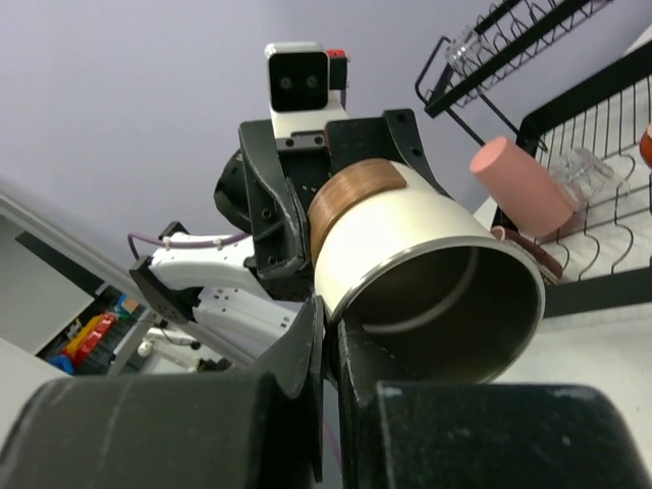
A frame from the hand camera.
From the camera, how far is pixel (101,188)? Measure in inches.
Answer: Depth: 29.4 in.
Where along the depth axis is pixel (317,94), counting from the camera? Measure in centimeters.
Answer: About 27.8 cm.
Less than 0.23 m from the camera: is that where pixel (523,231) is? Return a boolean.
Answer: False
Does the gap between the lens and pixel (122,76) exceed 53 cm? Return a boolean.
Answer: True
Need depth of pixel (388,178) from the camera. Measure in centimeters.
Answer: 16.5 cm from the camera.
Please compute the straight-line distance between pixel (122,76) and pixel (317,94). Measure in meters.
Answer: I'd say 0.569 m.
